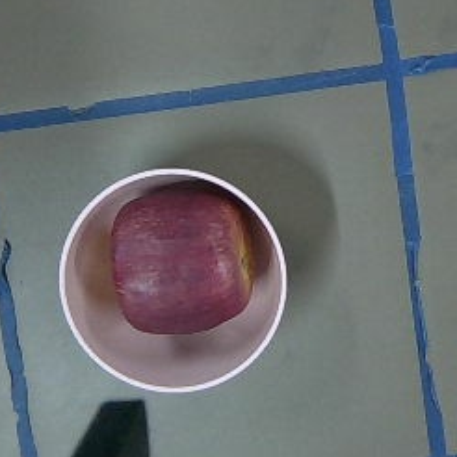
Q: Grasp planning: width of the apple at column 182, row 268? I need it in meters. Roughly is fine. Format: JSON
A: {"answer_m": 0.07}
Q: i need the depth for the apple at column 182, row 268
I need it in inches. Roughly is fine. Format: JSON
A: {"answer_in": 18}
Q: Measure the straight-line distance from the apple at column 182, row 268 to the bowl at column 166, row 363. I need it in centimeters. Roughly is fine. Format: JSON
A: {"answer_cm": 7}
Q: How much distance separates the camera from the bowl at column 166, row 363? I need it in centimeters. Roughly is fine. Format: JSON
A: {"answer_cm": 49}
